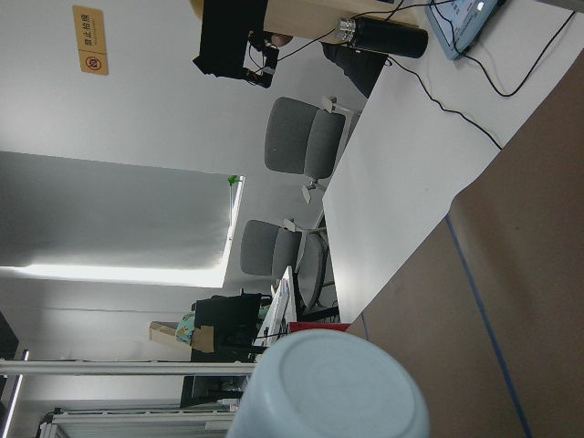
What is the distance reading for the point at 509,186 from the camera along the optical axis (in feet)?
1.945

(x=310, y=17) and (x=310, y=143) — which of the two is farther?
(x=310, y=143)

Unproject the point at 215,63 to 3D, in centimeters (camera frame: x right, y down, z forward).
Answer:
(-20.8, -41.6, 113.7)

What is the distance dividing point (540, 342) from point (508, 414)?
11.7cm

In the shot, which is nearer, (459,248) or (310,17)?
(459,248)

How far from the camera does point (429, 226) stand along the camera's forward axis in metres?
0.973

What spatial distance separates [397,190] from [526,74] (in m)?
0.463

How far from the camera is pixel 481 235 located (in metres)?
0.642

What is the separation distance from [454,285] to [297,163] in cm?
191.7

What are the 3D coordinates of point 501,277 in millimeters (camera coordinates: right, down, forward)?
(294, 85, 595)

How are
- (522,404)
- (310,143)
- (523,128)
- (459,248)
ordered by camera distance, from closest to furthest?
(522,404) < (523,128) < (459,248) < (310,143)

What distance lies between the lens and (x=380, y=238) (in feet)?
3.981

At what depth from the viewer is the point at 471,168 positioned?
2.769 ft

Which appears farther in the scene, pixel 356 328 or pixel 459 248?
pixel 356 328

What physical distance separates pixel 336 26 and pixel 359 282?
2.434ft

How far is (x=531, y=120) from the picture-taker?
0.563m

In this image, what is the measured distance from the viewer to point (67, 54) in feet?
8.050

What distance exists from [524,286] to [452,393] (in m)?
0.236

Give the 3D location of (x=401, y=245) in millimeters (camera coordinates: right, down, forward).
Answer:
(280, 73, 1093)

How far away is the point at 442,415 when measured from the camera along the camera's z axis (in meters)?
0.700

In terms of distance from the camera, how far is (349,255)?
142.6 centimetres

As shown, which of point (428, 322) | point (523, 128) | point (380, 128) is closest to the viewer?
point (523, 128)

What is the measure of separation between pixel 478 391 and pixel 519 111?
0.468m
